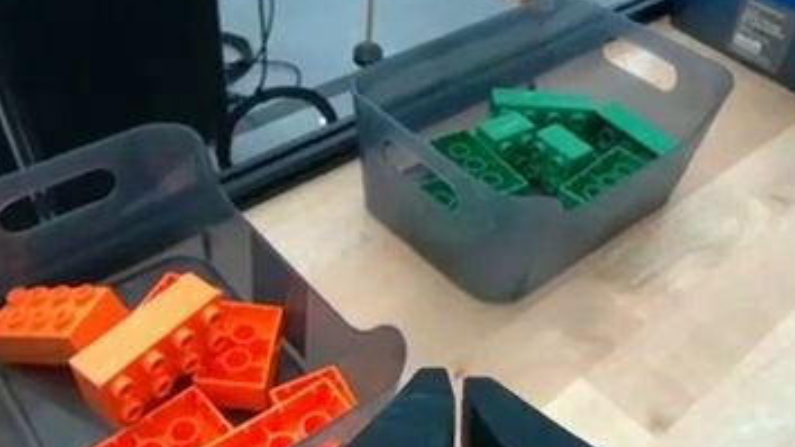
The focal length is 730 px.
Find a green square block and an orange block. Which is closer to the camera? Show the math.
Green square block: at (618, 126), depth ≈ 44.6 cm
Orange block: at (50, 320), depth ≈ 32.3 cm
Depths: 32.3 < 44.6
Closer to the camera: orange block
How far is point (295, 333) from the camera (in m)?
0.35
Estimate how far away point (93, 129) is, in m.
1.44
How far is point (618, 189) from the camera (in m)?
0.38
